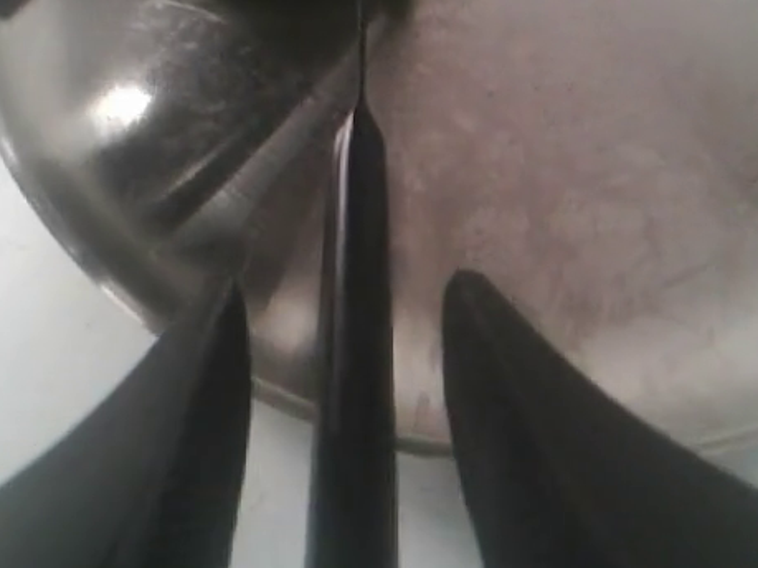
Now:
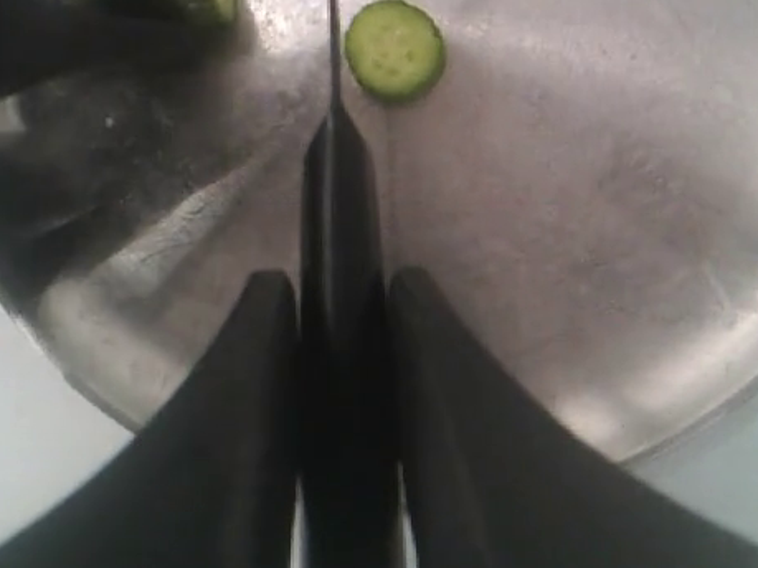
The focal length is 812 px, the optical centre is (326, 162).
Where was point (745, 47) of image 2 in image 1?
out of view
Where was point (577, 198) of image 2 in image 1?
[726, 92]
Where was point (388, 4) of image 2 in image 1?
moved
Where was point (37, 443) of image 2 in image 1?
[48, 397]
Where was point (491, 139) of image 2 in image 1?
[612, 29]
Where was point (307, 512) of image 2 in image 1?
moved
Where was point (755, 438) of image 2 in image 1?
out of view
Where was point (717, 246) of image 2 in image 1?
out of view
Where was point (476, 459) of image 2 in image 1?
on the gripper
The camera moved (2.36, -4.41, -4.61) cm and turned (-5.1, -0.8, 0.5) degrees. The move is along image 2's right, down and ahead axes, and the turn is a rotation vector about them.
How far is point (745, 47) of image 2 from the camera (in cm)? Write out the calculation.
In image 1: out of view, so can't triangulate
Depth by eye ≈ 23.3 cm
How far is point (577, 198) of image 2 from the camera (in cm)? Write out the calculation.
In image 1: (726, 92)
Lens distortion: small
Corrected for the turn = (726, 92) rotated by (5.1, 0.8, -0.5) degrees = (744, 14)
Shift in y = 14 − 198 = -184 px
Pixels from centre = 14 − 162 = -148 px
Depth = (focal length × move down − pixels from centre × move ahead) / shift = (812 × (-4.41) − (-148) × (-4.61)) / (-184) = (-3580.92 − 682.28) / (-184) = -4263.2 / (-184) = 23.2 cm
